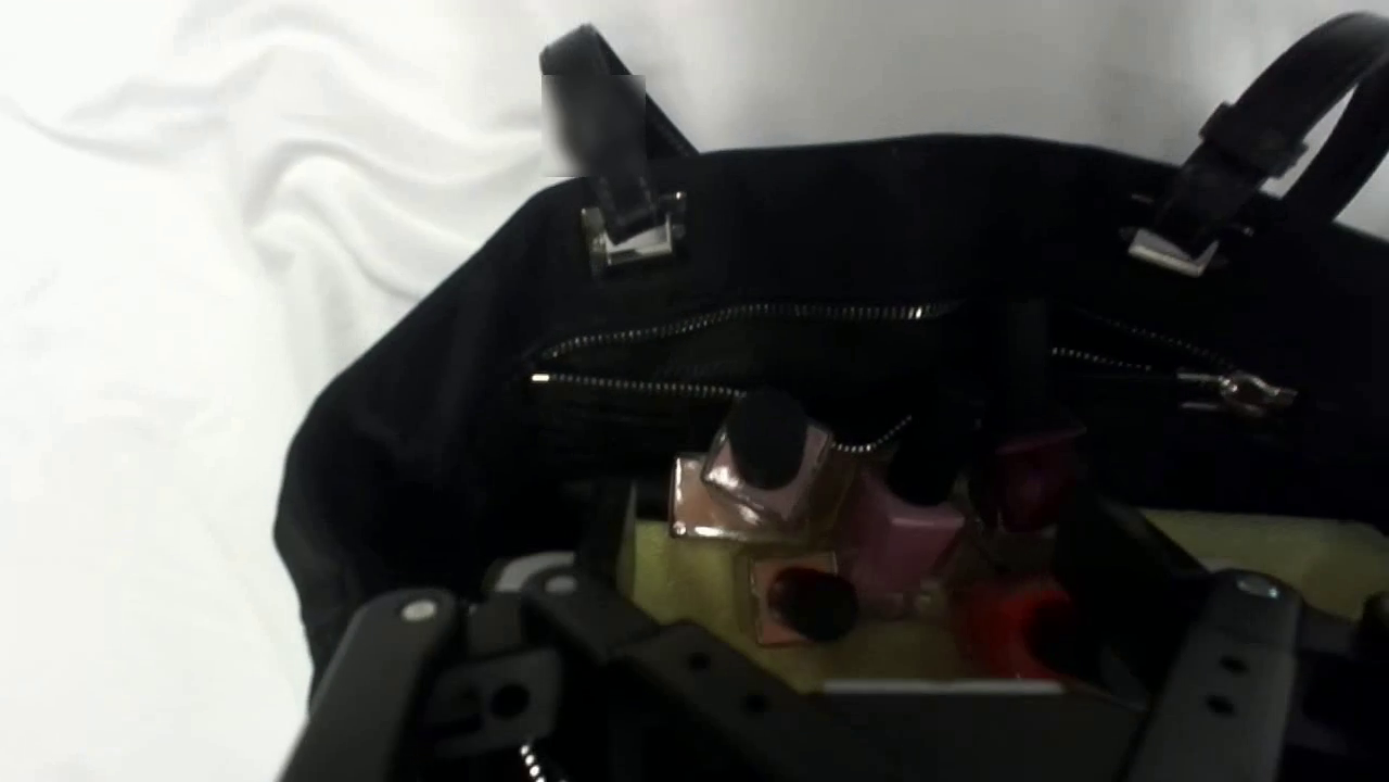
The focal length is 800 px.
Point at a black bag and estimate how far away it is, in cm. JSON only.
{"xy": [807, 267], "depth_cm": 20.6}
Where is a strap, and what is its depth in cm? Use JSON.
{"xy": [614, 123], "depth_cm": 18.6}
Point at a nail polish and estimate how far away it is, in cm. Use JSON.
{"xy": [768, 452], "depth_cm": 16.8}
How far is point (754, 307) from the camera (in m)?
0.216
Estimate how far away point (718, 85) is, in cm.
26.1
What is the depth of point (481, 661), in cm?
11.0
